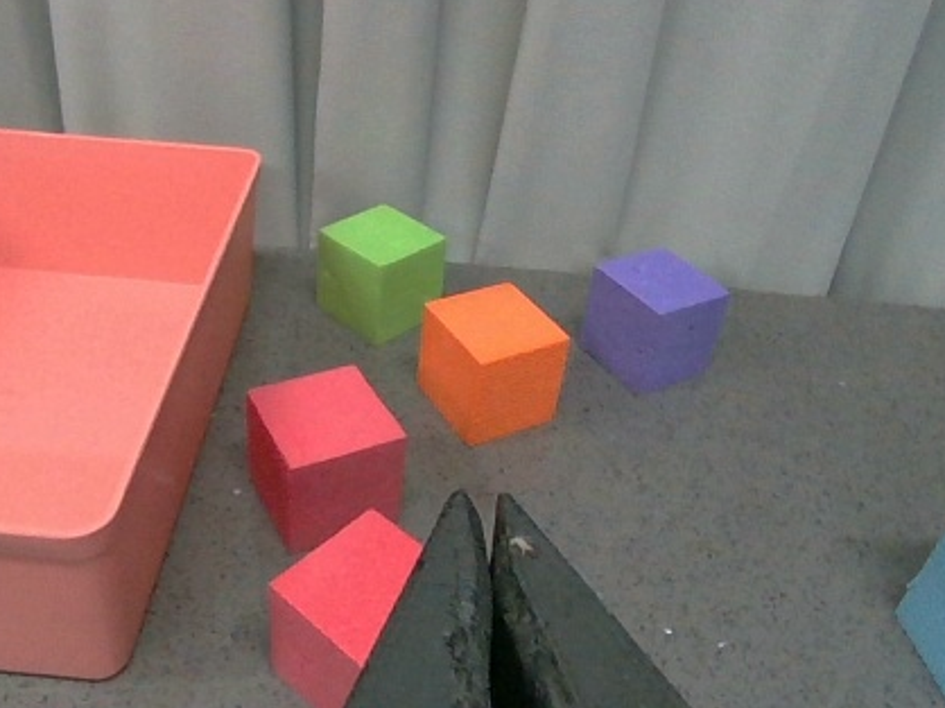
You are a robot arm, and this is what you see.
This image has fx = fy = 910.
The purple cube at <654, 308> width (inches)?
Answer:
3.2
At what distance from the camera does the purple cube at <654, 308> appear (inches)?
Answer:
21.0
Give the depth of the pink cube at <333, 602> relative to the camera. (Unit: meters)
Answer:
0.345
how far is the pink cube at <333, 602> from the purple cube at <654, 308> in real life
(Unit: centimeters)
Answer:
28.8
